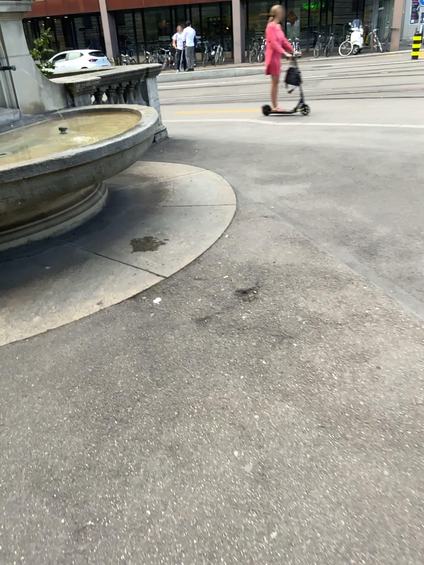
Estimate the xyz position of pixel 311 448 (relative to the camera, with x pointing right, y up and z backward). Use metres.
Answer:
(0.40, -0.68, -1.88)

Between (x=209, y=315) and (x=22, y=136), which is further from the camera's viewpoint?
(x=22, y=136)

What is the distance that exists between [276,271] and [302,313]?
562 mm

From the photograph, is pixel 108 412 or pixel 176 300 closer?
pixel 108 412

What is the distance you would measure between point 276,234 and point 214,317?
130cm

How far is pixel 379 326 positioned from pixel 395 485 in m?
1.03

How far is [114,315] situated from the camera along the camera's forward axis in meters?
2.85

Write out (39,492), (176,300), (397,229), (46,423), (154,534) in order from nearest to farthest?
(154,534) < (39,492) < (46,423) < (176,300) < (397,229)

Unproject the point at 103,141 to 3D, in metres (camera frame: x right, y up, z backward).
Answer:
(-0.83, 1.05, -3.66)

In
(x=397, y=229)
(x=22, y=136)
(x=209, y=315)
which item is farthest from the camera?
(x=22, y=136)

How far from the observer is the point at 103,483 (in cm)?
179

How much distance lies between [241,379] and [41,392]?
0.95 metres

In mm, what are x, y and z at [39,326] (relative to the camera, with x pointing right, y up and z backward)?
(-1005, -295, -2771)

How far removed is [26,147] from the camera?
13.5ft

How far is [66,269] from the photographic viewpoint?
11.3ft

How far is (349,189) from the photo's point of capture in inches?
180

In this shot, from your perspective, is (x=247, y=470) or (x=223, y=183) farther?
(x=223, y=183)

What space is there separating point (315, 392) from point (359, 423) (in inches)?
9.6

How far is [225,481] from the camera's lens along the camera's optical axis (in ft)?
5.80

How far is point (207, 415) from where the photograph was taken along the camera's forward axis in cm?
208

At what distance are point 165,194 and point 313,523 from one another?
368 centimetres

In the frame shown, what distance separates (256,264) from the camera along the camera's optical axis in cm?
336

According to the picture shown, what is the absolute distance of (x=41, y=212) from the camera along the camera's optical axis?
12.6 feet
